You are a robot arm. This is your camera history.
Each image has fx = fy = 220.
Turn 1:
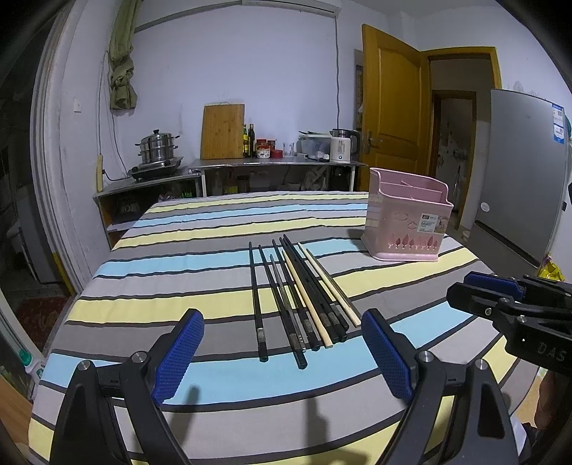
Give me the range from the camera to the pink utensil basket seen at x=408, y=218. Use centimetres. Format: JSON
{"result_cm": 30.6}

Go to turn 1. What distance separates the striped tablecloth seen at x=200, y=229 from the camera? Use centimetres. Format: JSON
{"result_cm": 43.2}

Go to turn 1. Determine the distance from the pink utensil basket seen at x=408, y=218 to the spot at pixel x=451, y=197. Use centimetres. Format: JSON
{"result_cm": 398.1}

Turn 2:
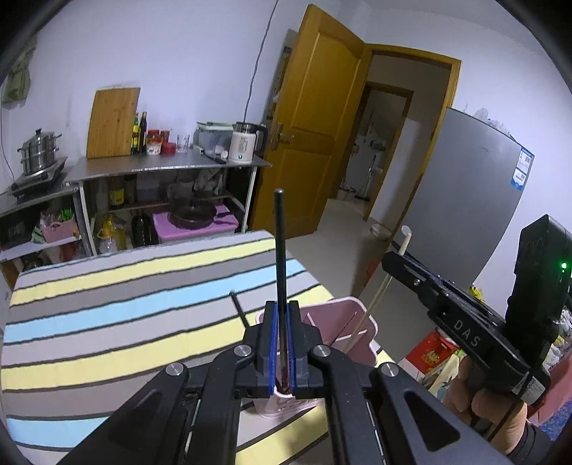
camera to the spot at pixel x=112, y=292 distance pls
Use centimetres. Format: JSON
{"result_cm": 32.8}

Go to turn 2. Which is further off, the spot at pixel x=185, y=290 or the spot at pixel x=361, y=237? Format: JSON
{"result": "spot at pixel x=361, y=237"}

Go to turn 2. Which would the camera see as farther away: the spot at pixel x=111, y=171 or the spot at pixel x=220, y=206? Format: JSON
{"result": "spot at pixel x=220, y=206"}

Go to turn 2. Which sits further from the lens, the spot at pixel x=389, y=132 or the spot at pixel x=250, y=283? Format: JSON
{"result": "spot at pixel x=389, y=132"}

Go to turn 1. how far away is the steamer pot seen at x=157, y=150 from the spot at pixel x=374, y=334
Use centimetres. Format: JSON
{"result_cm": 147.8}

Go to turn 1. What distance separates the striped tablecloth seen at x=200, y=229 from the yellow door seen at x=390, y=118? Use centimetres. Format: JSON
{"result_cm": 169.2}

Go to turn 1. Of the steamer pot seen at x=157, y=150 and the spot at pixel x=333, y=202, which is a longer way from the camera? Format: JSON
{"result": "steamer pot seen at x=157, y=150"}

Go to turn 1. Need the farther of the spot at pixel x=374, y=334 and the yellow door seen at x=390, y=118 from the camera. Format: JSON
{"result": "yellow door seen at x=390, y=118"}

